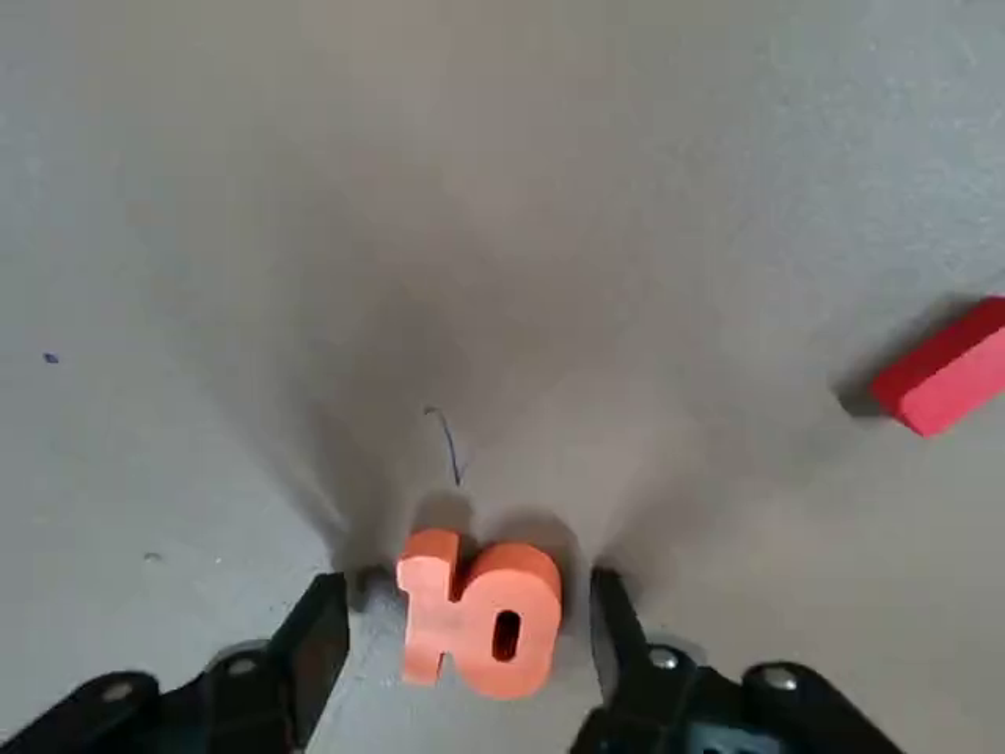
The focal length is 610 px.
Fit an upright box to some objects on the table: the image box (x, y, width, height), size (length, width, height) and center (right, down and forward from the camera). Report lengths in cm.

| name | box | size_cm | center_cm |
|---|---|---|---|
| orange number ten toy | [397, 529, 165, 170] | [3.8, 3.6, 1.5] | [-0.6, 5.6, 14.8] |

